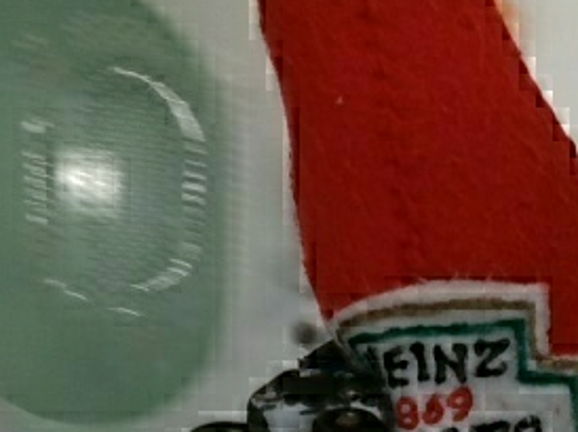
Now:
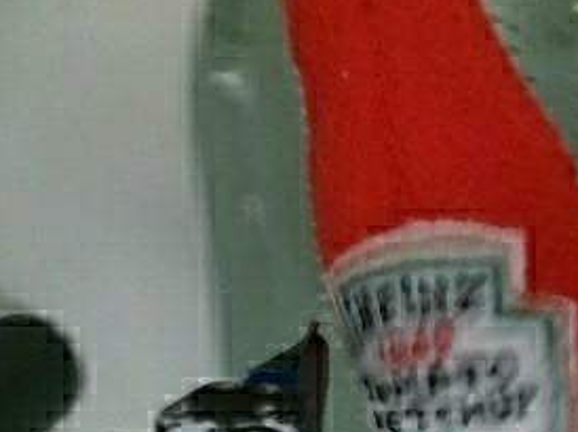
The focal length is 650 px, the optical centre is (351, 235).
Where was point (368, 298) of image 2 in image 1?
moved
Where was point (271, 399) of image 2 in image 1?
on the gripper
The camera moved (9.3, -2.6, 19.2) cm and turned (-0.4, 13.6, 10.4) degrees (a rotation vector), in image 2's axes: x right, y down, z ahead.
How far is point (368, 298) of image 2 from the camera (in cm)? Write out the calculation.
Match in image 1: it moved, so can't triangulate
Depth by eye ~ 15.9 cm
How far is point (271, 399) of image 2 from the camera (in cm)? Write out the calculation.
Match in image 1: it moves with the camera, so can't triangulate
Depth by eye ~ 12.1 cm
